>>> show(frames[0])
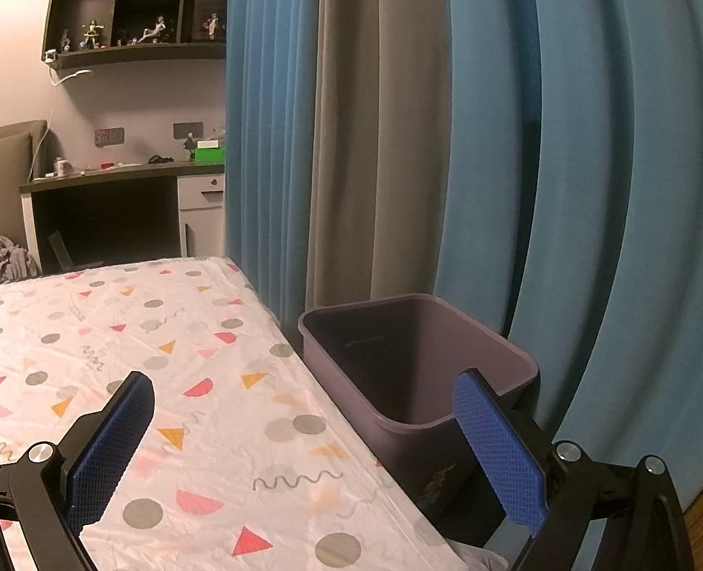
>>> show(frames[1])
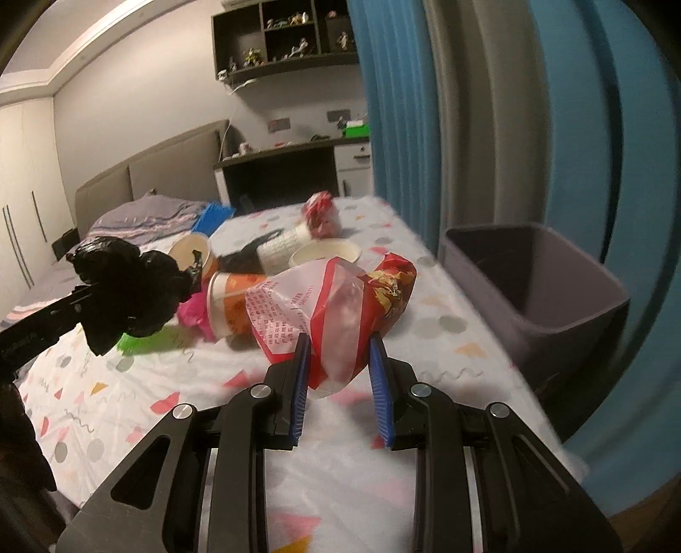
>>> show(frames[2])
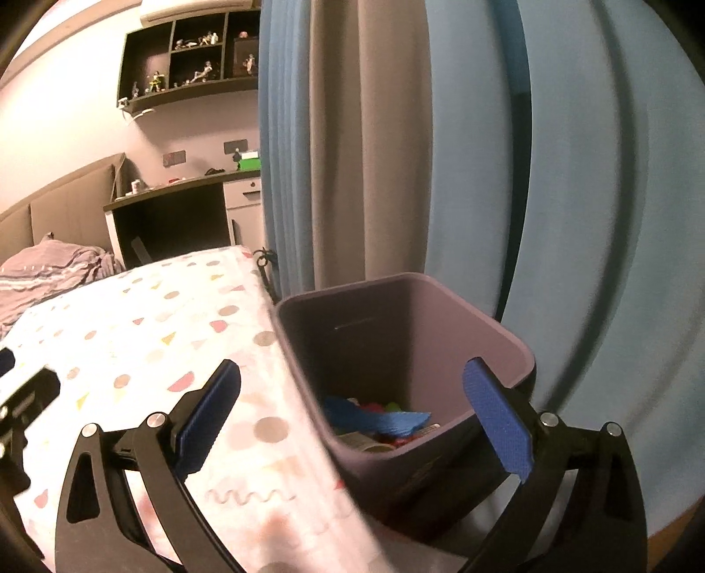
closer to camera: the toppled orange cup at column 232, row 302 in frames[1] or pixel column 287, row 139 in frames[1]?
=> The toppled orange cup at column 232, row 302 in frames[1].
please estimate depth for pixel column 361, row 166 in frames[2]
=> Approximately 419 mm.
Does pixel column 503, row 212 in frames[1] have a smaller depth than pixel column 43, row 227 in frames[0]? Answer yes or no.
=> Yes.
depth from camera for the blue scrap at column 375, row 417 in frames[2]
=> Approximately 333 mm.
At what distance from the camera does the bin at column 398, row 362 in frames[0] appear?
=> Approximately 545 mm.
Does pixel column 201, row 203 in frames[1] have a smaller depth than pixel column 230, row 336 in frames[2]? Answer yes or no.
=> No.
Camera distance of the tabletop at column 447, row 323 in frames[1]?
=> Approximately 253 mm.
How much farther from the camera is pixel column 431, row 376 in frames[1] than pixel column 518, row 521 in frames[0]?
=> 135 mm.
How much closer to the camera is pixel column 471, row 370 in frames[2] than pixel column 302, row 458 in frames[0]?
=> 176 mm.
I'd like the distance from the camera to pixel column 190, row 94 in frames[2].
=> Approximately 1192 mm.
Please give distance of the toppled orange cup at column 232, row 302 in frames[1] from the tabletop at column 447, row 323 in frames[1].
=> Approximately 218 mm.
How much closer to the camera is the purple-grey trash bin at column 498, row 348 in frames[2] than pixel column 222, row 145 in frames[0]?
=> 1351 mm.
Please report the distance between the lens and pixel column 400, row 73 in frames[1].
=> Approximately 642 mm.
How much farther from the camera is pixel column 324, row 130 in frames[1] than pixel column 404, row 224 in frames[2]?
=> 1348 mm.
